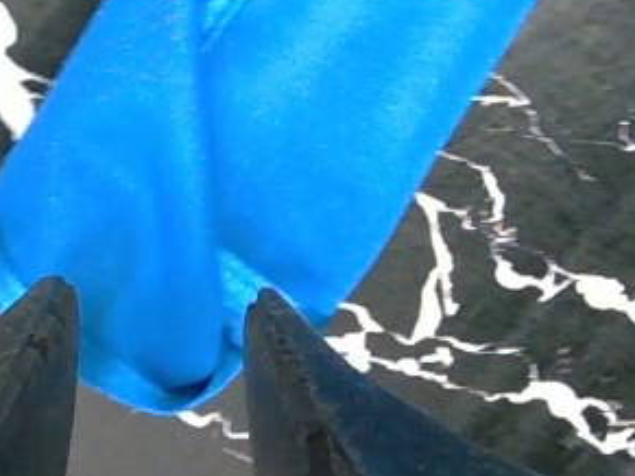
**Question:** What is the distance between the camera and the point at (446,291) in mm?
**Answer:** The depth is 251 millimetres.

**Question:** Next, the distance between the point at (627,199) and the point at (570,411). Answer in mm.
**Answer:** It comes to 65 millimetres.

**Question:** What is the distance between the camera and the point at (540,49) in mm?
**Answer:** It's about 224 millimetres away.

**Question:** Let me know the depth of the point at (570,411). Answer in mm.
**Answer:** Roughly 279 millimetres.

**Question:** Please give distance of the point at (156,119) from the point at (540,49). Answer in mm.
**Answer:** approx 95 millimetres

**Question:** Depth to the point at (627,199), please. Answer in mm.
**Answer:** Around 250 millimetres.

